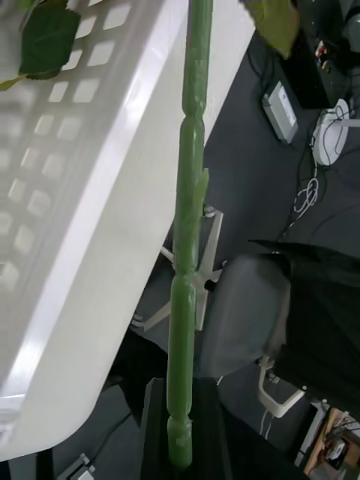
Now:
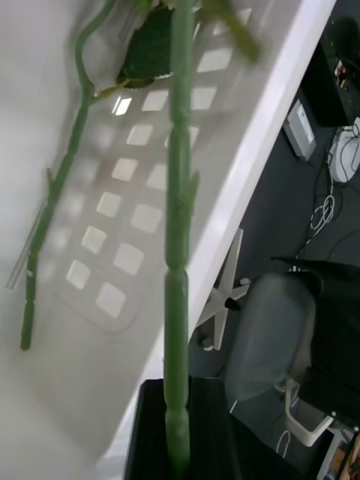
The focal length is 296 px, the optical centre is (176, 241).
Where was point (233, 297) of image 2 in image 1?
[213, 279]
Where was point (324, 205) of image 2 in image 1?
[307, 188]
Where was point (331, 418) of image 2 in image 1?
[302, 392]
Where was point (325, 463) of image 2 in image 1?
[308, 434]
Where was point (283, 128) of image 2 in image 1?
[264, 111]
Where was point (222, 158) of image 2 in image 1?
[92, 147]
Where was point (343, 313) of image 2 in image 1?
[316, 293]
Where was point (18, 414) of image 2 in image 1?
out of view
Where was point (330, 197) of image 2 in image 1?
[314, 180]
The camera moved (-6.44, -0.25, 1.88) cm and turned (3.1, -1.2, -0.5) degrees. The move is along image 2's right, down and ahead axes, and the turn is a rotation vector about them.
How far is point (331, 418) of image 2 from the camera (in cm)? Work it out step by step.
Same point in image 1: (302, 392)
Lens distortion: too large to triangulate
Depth by eye ≈ 109.3 cm
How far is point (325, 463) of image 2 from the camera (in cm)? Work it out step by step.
Same point in image 1: (308, 434)
Lens distortion: too large to triangulate
Depth by eye ≈ 385.2 cm
